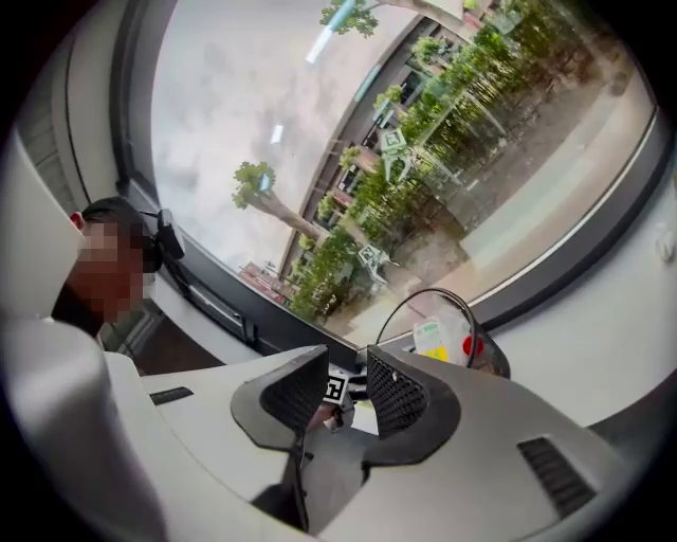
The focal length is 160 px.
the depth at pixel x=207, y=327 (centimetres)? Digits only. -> 109.8
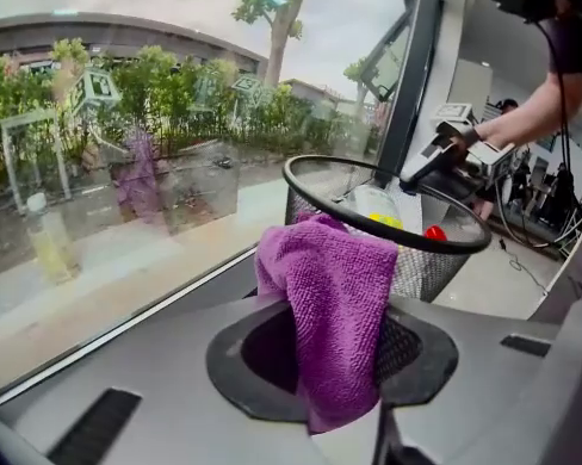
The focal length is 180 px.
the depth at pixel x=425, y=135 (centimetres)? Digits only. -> 133.9
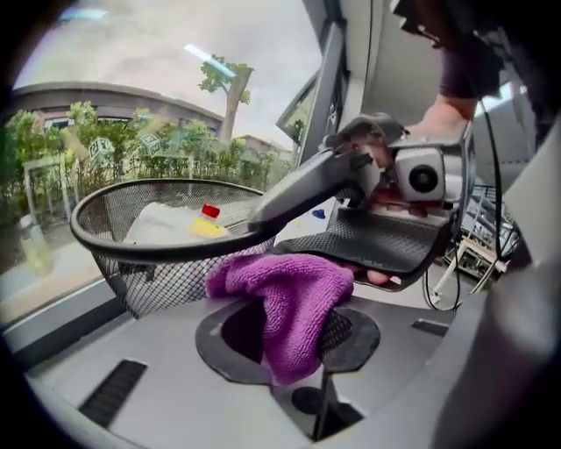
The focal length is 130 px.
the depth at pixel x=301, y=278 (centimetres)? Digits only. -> 7.8
